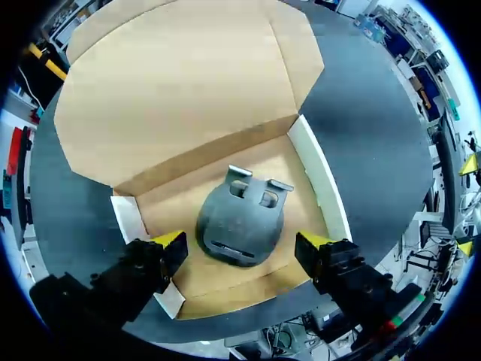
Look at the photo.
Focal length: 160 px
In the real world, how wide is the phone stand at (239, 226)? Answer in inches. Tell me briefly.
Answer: The real width of the phone stand at (239, 226) is roughly 3.0 in.
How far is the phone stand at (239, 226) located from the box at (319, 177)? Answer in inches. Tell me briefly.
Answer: As the crow flies, the phone stand at (239, 226) to the box at (319, 177) is 3.4 in.
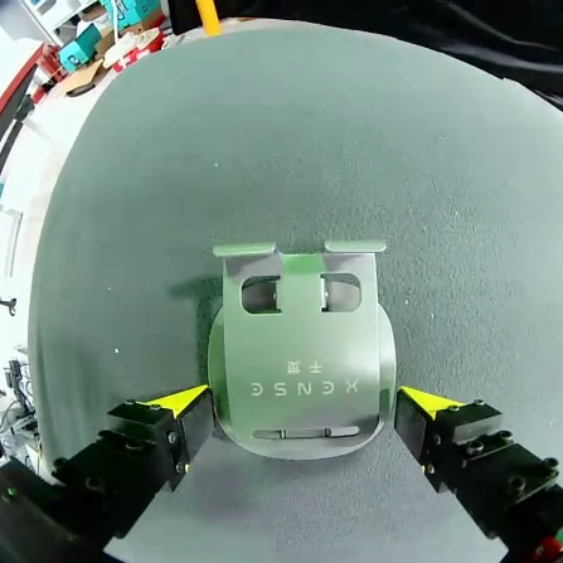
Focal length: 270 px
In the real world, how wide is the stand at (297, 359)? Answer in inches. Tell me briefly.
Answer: The real width of the stand at (297, 359) is roughly 3.2 in.
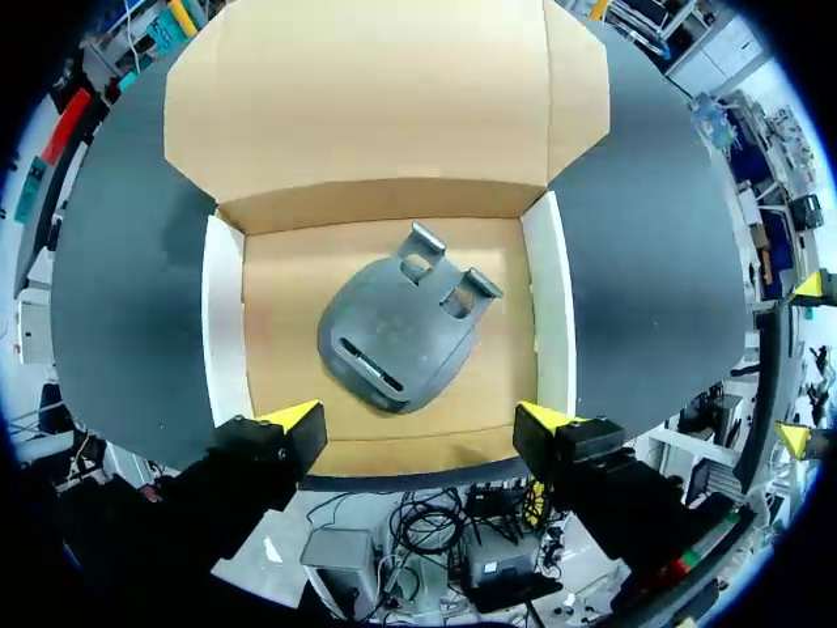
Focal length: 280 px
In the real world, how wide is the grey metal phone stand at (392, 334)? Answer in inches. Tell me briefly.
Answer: The real width of the grey metal phone stand at (392, 334) is roughly 3.0 in.
